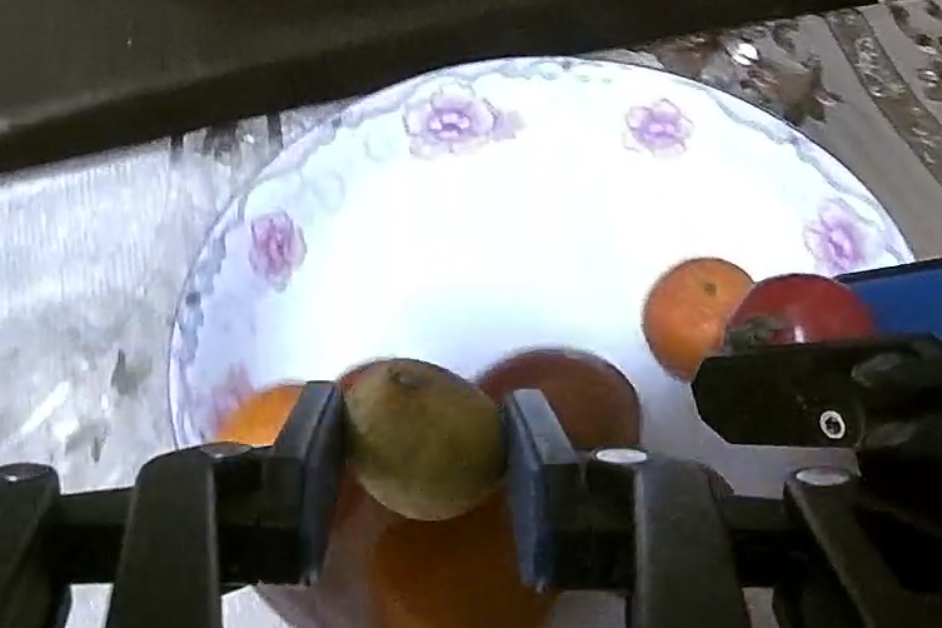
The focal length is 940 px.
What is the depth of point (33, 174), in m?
0.275
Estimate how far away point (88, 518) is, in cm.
9.2
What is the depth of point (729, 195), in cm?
24.5
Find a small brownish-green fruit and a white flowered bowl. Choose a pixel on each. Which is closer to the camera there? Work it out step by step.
Small brownish-green fruit: at (423, 438), depth: about 13.6 cm
White flowered bowl: at (546, 188), depth: about 25.9 cm
Compare the depths: 13.6 < 25.9
Answer: small brownish-green fruit
